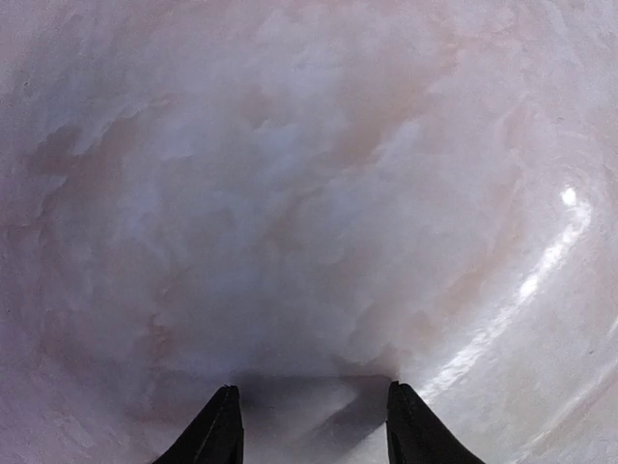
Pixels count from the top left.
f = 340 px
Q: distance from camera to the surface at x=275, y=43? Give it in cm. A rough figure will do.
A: Approximately 8 cm.
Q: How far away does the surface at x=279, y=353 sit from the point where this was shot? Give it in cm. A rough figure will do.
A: Approximately 9 cm.
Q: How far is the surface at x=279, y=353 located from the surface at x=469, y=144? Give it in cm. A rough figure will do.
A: Approximately 8 cm.
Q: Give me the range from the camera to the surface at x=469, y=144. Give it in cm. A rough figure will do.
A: Approximately 9 cm.
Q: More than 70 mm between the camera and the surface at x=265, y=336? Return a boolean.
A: True
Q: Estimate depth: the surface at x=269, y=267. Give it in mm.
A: Approximately 92 mm.
